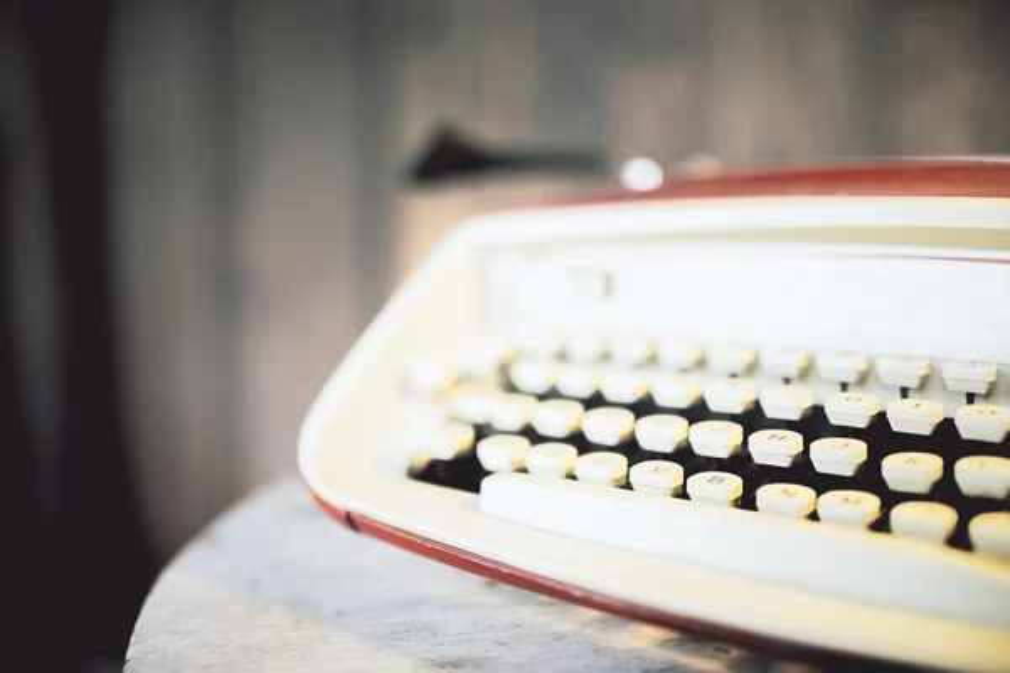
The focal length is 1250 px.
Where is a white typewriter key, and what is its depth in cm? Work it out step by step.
Pixel: (849, 508)
Edge pixels: (817, 507), (879, 510)
Size in the image = sqrt((879 - 817)^2 + (510 - 507)^2) = 62 px
Actual size: about 1.4 cm
Depth = focal length * actual size / size in the image = 1250 * 1.4 / 62 = 28.2 cm
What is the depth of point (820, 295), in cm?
34.4
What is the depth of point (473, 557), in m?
0.300
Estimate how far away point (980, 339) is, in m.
0.318
